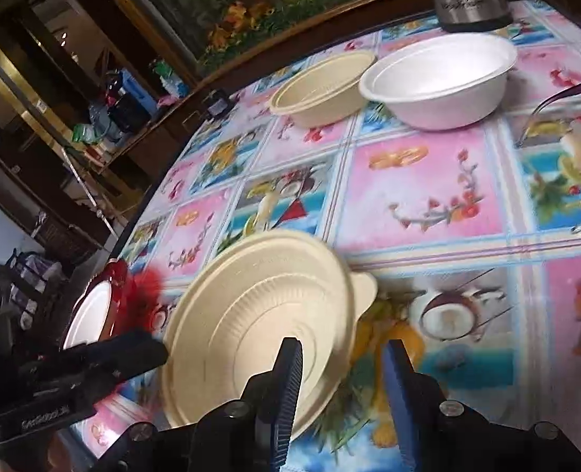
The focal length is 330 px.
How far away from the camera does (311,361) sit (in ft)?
0.587

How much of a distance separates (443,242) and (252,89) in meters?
0.633

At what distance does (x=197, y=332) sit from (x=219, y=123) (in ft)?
1.754

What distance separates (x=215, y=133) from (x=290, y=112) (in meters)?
0.326

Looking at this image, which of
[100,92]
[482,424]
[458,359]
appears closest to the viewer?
[482,424]

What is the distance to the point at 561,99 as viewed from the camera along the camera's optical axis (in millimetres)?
198

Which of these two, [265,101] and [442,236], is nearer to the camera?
[442,236]

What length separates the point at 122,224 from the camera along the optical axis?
2.340m

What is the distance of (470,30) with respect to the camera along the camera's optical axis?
35.3cm

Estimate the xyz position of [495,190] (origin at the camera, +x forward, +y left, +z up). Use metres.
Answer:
(0.190, -0.139, 0.035)

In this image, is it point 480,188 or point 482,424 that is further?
point 480,188

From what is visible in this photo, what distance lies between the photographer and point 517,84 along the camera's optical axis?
0.240 m

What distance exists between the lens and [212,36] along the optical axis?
1319 millimetres

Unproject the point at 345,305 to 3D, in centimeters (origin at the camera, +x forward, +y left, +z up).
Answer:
(14.8, -2.5, -3.2)

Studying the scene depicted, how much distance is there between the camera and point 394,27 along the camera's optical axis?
1.669 ft

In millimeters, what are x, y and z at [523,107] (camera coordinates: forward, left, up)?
(219, -201, 122)

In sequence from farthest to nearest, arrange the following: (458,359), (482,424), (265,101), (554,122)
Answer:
(265,101)
(554,122)
(458,359)
(482,424)

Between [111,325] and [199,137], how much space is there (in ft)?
1.613

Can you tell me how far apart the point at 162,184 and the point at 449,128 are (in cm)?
54.7

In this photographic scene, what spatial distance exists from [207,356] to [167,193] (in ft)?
1.380

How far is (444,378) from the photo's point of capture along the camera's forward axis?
0.141 metres

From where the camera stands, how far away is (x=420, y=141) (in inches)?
10.36

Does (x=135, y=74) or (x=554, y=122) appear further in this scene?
(x=135, y=74)
